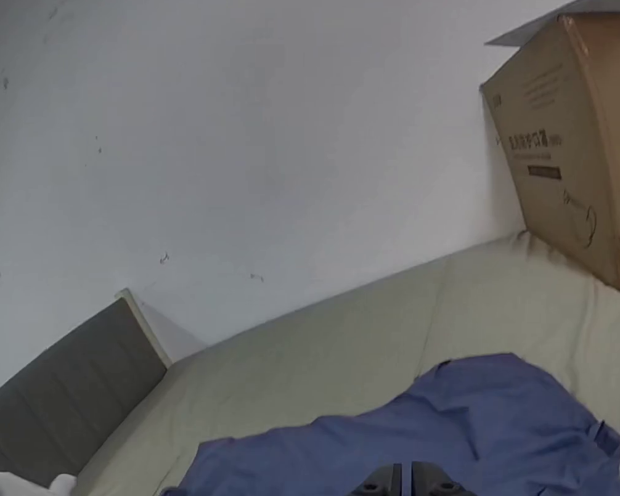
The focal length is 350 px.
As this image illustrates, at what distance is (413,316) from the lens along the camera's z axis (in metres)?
0.734

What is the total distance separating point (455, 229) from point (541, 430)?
85.3 centimetres

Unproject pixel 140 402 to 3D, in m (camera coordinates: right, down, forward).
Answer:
(-0.644, 0.506, 1.116)

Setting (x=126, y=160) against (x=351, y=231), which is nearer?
(x=351, y=231)

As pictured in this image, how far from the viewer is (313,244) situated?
1.178 meters

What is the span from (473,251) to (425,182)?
0.867ft

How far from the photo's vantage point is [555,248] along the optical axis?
0.752 metres

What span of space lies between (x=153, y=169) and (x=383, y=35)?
909 mm

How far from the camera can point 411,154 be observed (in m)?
1.041

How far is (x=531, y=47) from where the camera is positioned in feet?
1.695

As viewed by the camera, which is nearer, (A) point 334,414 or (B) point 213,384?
(A) point 334,414

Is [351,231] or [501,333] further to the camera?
[351,231]

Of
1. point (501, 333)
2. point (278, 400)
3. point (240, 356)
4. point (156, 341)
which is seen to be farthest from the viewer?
point (156, 341)

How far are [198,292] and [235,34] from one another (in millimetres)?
934

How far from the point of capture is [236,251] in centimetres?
125.1

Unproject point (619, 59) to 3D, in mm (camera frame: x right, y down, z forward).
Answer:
(441, -339, 357)

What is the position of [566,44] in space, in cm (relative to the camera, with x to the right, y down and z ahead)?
(36.2, -35.1, 39.7)

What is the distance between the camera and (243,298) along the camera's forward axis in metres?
1.285

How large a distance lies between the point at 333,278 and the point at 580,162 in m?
0.843

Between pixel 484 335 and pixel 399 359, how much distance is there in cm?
16.0

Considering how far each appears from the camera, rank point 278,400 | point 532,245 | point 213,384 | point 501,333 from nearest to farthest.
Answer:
1. point 501,333
2. point 278,400
3. point 532,245
4. point 213,384

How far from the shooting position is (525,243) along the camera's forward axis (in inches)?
33.90

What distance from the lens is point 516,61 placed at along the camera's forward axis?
2.024 ft
